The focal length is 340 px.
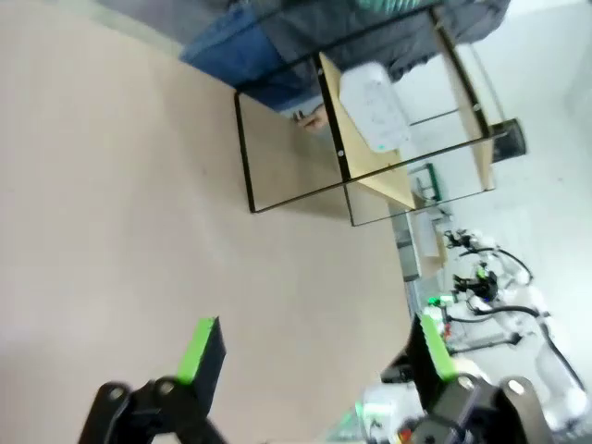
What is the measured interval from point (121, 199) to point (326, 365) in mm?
444

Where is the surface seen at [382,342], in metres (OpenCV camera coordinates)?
(0.226, 0.303, 0.826)

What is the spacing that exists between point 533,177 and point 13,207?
3.947m

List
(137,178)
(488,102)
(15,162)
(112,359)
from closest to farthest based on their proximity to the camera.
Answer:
(15,162)
(112,359)
(137,178)
(488,102)

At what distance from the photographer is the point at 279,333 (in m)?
0.479

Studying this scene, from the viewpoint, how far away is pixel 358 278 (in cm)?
78.1

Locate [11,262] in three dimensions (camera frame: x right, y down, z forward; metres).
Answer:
(-0.230, 0.028, 0.200)

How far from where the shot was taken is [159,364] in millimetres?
300

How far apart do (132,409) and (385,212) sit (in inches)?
43.09

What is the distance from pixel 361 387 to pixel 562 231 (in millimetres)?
3414

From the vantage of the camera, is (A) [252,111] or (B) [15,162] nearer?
(B) [15,162]

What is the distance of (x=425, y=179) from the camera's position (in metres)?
2.364

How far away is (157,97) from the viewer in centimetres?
38.2

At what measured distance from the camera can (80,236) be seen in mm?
264

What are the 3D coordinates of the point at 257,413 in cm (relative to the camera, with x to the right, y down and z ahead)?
(-5.1, 24.6, 39.4)

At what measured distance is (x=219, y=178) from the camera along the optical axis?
45.4 cm

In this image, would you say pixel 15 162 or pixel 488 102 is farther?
pixel 488 102

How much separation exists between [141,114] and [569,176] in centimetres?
392.8

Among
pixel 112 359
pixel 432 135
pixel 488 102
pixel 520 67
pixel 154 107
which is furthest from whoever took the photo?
pixel 432 135

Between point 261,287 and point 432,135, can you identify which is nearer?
point 261,287

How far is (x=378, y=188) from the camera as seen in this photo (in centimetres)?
51.5

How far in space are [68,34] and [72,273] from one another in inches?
10.50

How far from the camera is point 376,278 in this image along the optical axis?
88.7cm
